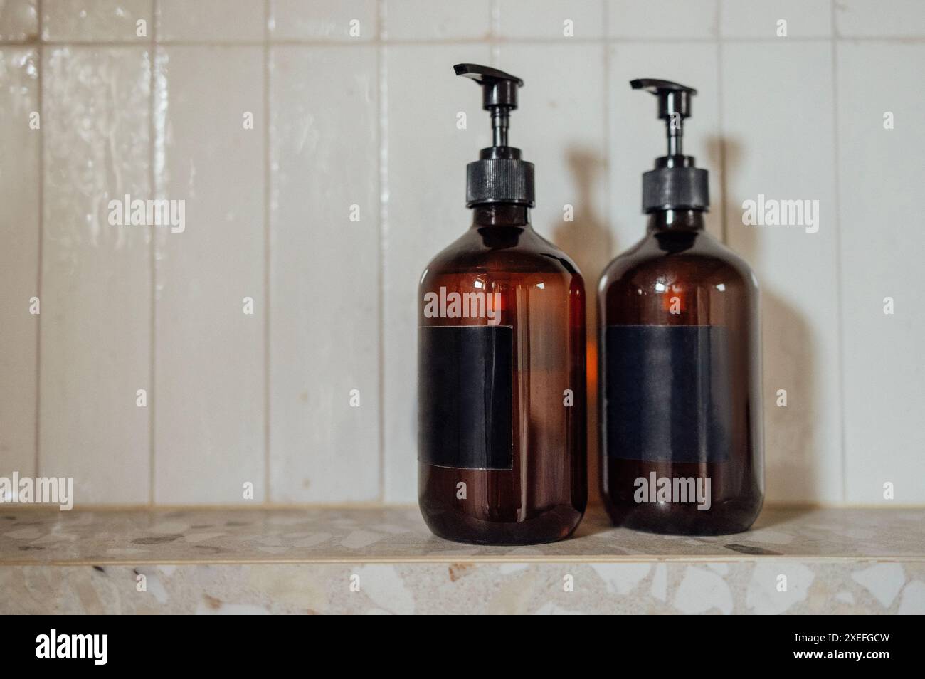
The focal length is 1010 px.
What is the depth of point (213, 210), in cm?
55.1
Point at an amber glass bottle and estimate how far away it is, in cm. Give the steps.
Position in the image: (499, 364)
Edge pixels: (496, 72), (503, 542)
Span in pixels = √((503 - 496)² + (542 - 72)²) = 470 px
True span ≈ 21.1 cm
Distance from the camera = focal length · true span / span in pixels = 1010 · 21.1 / 470 = 45.3 cm
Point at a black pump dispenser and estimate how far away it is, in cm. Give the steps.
Position in the image: (498, 156)
Edge pixels: (490, 67), (503, 201)
Span in pixels = √((503 - 490)² + (201 - 67)²) = 135 px
True span ≈ 6.2 cm
Distance from the camera = focal length · true span / span in pixels = 1010 · 6.2 / 135 = 46.4 cm
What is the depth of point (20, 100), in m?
0.555
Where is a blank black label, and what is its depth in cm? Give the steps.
Position in the image: (465, 396)
Edge pixels: (463, 326), (467, 468)
Span in pixels = √((467 - 463)² + (468 - 326)²) = 142 px
True span ≈ 6.3 cm
Distance from the camera = focal length · true span / span in pixels = 1010 · 6.3 / 142 = 44.8 cm
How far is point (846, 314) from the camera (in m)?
0.544
